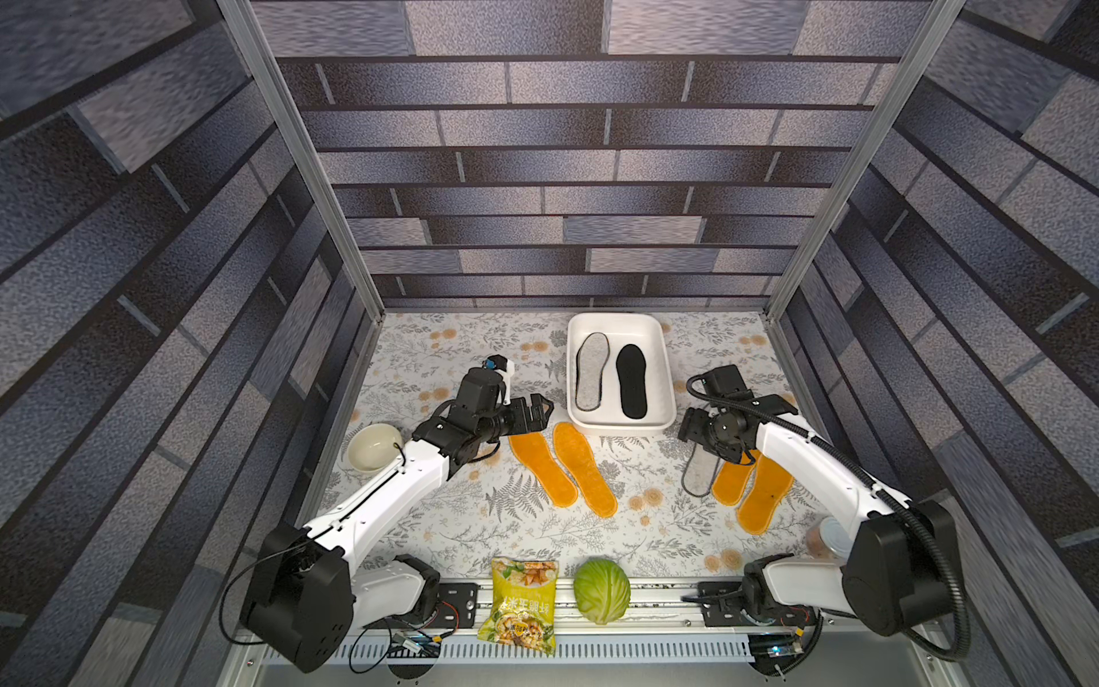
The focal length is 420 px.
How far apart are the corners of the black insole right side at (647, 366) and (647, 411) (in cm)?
13.3
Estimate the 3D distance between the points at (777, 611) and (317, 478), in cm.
97.4
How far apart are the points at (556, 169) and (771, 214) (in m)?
0.554
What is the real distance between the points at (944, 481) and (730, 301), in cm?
67.5
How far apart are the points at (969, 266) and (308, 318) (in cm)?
126.0
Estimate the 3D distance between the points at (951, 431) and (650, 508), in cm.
54.1
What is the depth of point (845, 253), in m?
0.975
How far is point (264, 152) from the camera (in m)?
0.796
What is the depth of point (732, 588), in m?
0.770
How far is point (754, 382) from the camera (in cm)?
108.1
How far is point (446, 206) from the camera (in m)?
1.019
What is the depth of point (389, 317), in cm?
122.6
